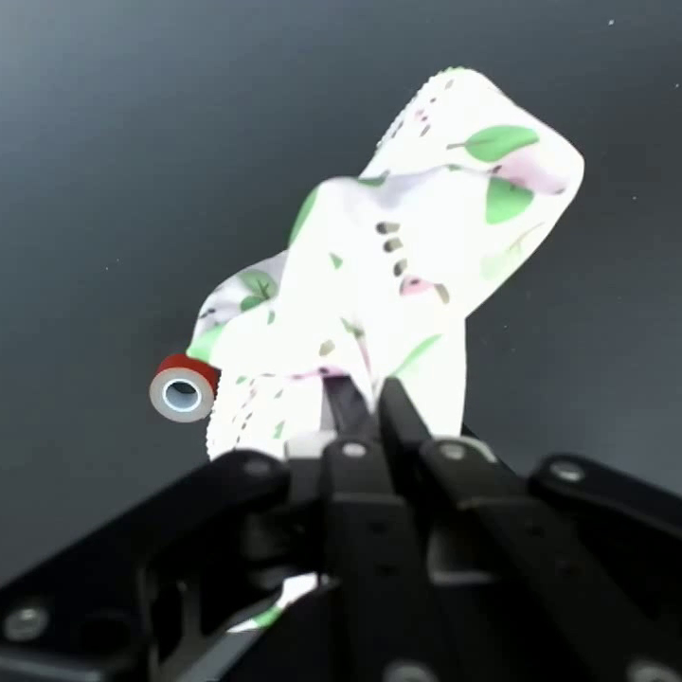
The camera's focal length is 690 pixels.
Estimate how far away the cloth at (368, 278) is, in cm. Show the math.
Physical size: about 6.3 cm
Edge pixels: (299, 210), (465, 374)
Size in the image = sqrt((465 - 299)^2 + (374 - 210)^2) = 233 px
Distance = focal length * physical size / size in the image = 690 * 6.3 / 233 = 18.7 cm
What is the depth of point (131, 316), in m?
0.556
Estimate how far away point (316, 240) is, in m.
0.181
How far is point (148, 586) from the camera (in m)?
0.094
